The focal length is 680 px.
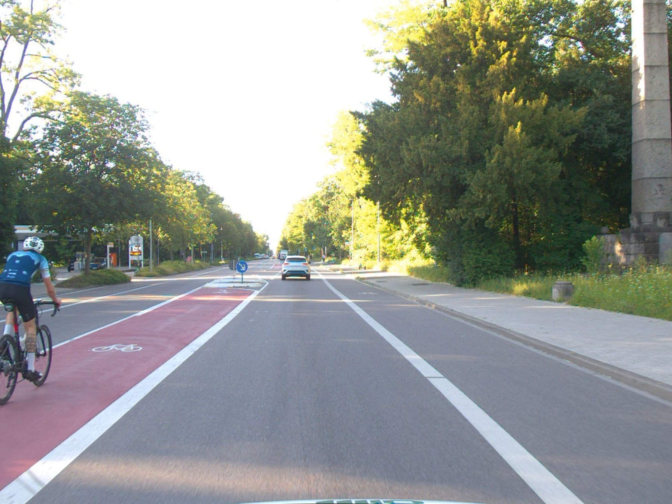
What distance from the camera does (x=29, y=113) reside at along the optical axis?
154 feet

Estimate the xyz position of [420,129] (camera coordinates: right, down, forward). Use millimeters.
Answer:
(3250, -4454, 25975)

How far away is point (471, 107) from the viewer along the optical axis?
24.5 m

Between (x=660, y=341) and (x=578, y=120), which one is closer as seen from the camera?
(x=660, y=341)

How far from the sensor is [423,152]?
2390cm

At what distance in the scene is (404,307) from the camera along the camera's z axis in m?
19.6

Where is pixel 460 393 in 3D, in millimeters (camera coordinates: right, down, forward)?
(1391, 1501, 7557)

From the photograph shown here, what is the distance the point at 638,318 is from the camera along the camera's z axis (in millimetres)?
14248

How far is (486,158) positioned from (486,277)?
208 inches

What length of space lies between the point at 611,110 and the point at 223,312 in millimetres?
17613

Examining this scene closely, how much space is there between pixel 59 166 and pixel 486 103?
26554mm

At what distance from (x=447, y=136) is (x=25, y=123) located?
3440cm

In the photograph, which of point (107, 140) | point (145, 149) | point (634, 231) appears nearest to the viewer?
point (634, 231)

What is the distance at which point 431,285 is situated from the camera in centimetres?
2922

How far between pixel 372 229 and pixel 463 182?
49.5 m

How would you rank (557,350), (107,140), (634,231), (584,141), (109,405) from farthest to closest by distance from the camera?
(107,140) > (584,141) > (634,231) > (557,350) > (109,405)

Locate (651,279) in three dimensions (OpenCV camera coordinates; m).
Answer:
(7.59, 0.62, 16.33)

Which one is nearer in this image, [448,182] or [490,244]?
[448,182]

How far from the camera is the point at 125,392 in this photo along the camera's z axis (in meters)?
7.50

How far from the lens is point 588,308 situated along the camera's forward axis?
670 inches

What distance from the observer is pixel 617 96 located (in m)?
30.4

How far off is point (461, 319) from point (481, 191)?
857 cm

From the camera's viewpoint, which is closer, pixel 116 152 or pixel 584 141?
pixel 584 141
